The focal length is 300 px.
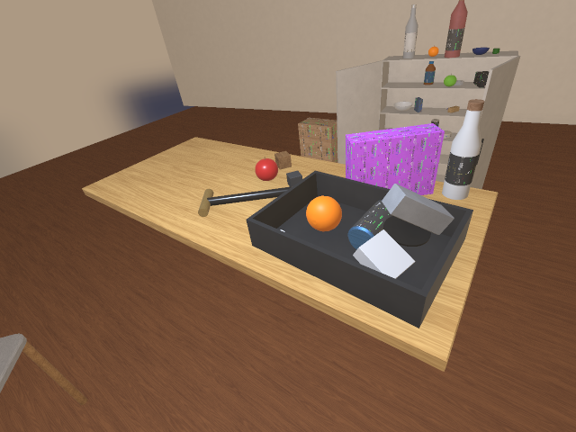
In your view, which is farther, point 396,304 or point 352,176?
point 352,176

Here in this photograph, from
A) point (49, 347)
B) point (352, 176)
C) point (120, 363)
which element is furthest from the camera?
point (49, 347)

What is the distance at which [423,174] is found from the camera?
749 millimetres

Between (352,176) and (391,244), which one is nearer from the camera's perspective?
(391,244)

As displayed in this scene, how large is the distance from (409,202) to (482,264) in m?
1.451

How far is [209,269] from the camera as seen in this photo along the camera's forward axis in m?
1.872

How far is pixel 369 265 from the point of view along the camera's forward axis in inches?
20.88

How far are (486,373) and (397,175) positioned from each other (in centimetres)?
99.9

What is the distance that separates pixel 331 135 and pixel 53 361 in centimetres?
217.2

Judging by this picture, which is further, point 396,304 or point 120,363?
point 120,363

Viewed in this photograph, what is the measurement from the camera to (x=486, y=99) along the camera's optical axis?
1.621 meters

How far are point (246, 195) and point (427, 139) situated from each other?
482 millimetres

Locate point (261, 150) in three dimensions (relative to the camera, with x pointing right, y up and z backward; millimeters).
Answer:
(-103, 253, -1163)

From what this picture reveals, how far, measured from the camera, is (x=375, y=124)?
7.639 ft

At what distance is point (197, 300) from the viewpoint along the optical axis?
5.506 ft

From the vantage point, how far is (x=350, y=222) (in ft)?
2.359

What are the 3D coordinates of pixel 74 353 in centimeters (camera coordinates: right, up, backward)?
(-105.8, -68.0, -148.7)

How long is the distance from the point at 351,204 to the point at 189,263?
1.457 m

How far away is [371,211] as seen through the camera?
0.640 meters

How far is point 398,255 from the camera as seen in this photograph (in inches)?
21.08

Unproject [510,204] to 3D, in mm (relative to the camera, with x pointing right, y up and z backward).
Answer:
(1529, 77, -2062)

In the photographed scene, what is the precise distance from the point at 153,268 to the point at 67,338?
0.557 meters

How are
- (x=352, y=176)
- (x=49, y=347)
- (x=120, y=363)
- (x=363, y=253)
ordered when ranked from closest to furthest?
1. (x=363, y=253)
2. (x=352, y=176)
3. (x=120, y=363)
4. (x=49, y=347)
